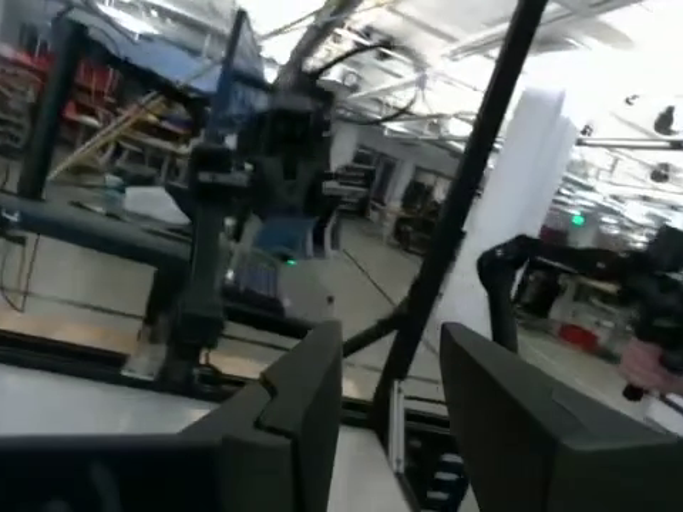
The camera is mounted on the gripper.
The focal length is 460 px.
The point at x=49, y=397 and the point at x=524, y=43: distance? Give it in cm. approx 84.0 cm
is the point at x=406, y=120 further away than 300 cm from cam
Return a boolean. True
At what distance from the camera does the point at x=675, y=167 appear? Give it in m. Somewhere near 4.550 m.
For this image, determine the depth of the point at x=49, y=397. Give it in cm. Depth: 62.9 cm.
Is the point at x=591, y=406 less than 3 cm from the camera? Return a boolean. False
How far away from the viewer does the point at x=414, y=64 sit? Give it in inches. 184.9 in or so.
